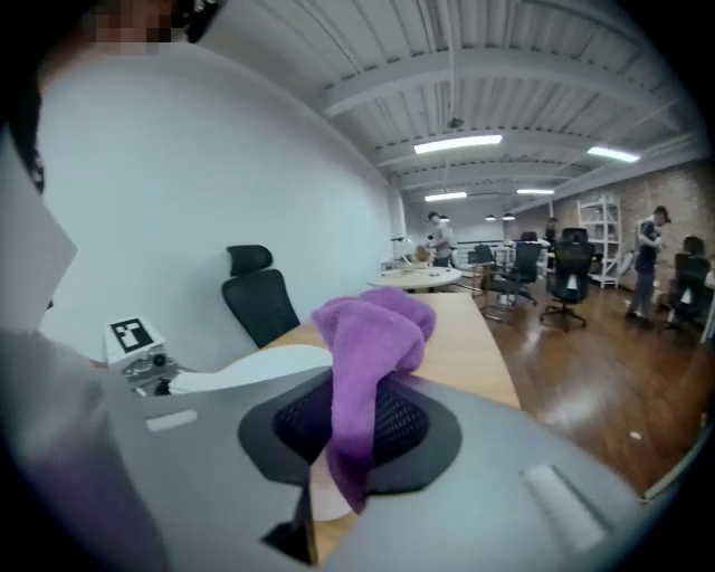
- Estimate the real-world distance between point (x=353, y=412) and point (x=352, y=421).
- ~0.006 m
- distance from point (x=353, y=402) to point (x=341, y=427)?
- ~0.018 m
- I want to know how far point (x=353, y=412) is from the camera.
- ~0.076 m
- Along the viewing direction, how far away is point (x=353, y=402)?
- ~0.077 m
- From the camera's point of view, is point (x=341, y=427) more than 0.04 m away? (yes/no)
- yes
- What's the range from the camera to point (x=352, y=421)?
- ~0.075 m
